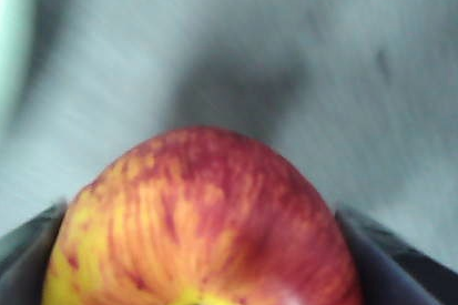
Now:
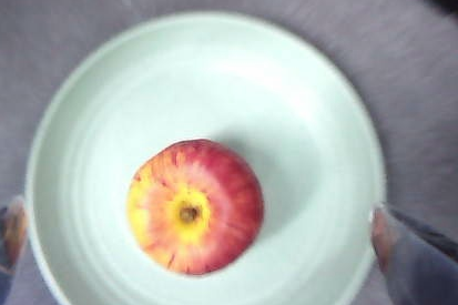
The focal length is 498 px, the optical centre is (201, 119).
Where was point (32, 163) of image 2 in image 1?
out of view
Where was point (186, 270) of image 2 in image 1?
out of view
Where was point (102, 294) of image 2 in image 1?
out of view
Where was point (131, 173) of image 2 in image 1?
out of view
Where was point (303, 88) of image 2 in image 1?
out of view
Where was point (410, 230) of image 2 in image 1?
on the gripper
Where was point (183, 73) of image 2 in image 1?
out of view
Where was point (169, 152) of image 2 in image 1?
moved
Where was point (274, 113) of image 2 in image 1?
out of view
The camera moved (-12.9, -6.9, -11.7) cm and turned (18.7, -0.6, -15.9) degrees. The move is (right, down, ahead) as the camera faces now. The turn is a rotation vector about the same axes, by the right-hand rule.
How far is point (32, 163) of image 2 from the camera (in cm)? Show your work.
Match in image 1: out of view, so can't triangulate
Depth by eye ≈ 28.4 cm
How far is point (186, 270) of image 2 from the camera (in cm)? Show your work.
Match in image 1: out of view, so can't triangulate
Depth by eye ≈ 23.6 cm
